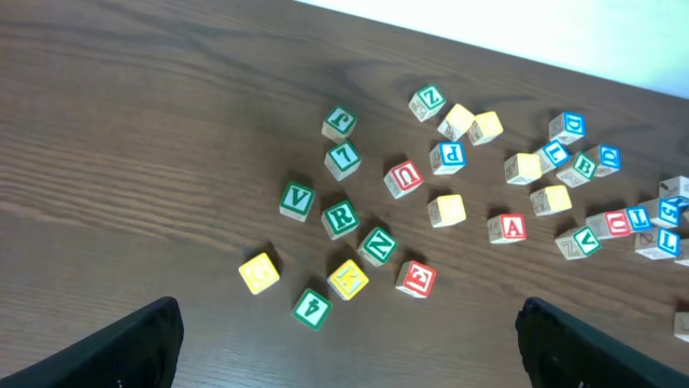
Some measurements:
Please tell me the depth of the spot at <473, 257> as seen from the camera.

As far as I can tell, the spot at <473, 257> is 41.7 cm from the camera.

I need the actual distance from the spot at <655, 364> to the spot at <321, 306>, not the on-screen one.

The estimated distance from the spot at <321, 306> to the spot at <655, 364> is 30.4 cm.

What is the depth value of the spot at <458, 188>?

Along the camera's viewing axis, the spot at <458, 188> is 44.0 cm out.

